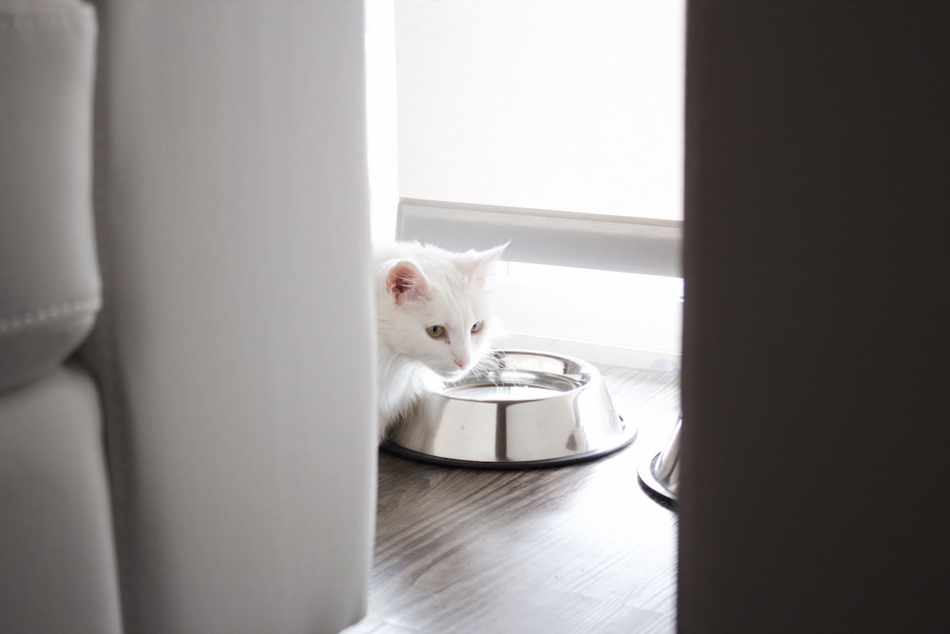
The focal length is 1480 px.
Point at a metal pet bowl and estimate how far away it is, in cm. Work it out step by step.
Pixel: (514, 416)
Opposite edges: (390, 430), (613, 405)
Apparent size = √((613 − 390)² + (430 − 405)²) = 224 px
Real size ≈ 18.9 cm
Depth = focal length × real size ÷ apparent size = 1480 × 18.9 ÷ 224 = 124.9 cm
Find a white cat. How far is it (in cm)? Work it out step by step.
Pixel: (427, 320)
Opposite edges: (382, 438), (448, 252)
Apparent size = √((448 − 382)² + (438 − 252)²) = 197 px
Real size ≈ 17.5 cm
Depth = focal length × real size ÷ apparent size = 1480 × 17.5 ÷ 197 = 131.5 cm
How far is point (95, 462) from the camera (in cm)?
83.5
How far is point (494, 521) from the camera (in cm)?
114.5
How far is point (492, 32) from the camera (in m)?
1.436
